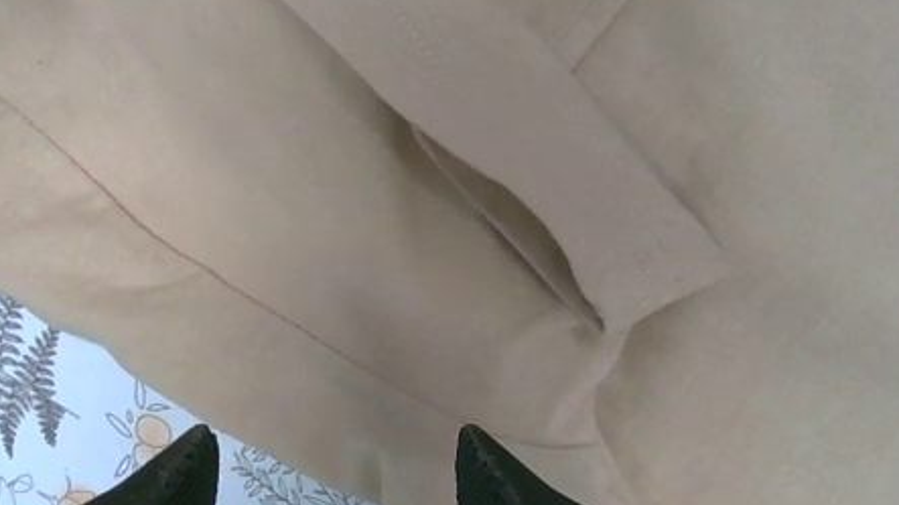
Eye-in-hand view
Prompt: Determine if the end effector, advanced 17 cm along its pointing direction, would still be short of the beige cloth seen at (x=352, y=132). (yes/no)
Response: No.

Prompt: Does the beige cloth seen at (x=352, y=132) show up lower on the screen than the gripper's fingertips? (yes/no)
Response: No.

